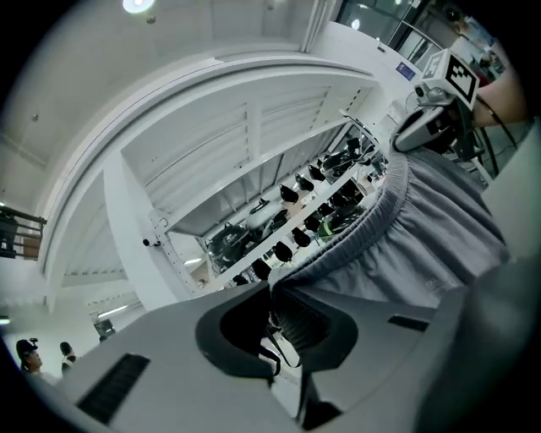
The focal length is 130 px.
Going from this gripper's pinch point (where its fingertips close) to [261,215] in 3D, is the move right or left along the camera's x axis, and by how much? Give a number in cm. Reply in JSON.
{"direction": "left", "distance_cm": 6.1}

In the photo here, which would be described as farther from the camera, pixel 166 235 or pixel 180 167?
pixel 180 167

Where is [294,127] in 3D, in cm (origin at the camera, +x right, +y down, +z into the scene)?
(54.7, -201.9, 248.4)

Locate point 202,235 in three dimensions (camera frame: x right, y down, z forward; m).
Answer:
(-0.668, 0.178, 1.173)

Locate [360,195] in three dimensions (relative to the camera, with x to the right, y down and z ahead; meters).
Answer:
(1.244, -0.300, 1.535)

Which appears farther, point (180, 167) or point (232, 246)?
point (180, 167)

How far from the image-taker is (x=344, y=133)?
389.9 cm

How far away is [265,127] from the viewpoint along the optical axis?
6.473 feet

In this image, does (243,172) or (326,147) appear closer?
(243,172)

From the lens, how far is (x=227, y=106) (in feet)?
3.36

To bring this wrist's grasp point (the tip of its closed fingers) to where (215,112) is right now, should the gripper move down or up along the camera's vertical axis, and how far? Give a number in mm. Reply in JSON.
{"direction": "up", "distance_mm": 1139}

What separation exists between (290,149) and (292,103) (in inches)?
71.22

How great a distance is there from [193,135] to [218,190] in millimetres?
1200

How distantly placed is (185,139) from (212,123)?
1.278 feet

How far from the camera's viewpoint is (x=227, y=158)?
205.1cm

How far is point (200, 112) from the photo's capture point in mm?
886

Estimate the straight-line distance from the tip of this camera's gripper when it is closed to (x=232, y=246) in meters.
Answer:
0.60

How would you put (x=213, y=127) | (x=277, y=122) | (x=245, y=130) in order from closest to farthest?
(x=213, y=127)
(x=245, y=130)
(x=277, y=122)

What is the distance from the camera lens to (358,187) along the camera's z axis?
154.6 centimetres

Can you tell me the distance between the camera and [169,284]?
0.47 metres

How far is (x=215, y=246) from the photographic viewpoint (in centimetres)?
71.6

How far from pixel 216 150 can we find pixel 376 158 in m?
5.20

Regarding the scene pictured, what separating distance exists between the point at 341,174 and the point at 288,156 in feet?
1.81

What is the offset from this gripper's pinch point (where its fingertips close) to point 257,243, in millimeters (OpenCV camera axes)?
(-85, 108, 656)

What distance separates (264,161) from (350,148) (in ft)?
2.50

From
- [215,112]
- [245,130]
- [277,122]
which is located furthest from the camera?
[277,122]

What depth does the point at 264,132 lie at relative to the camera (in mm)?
2080
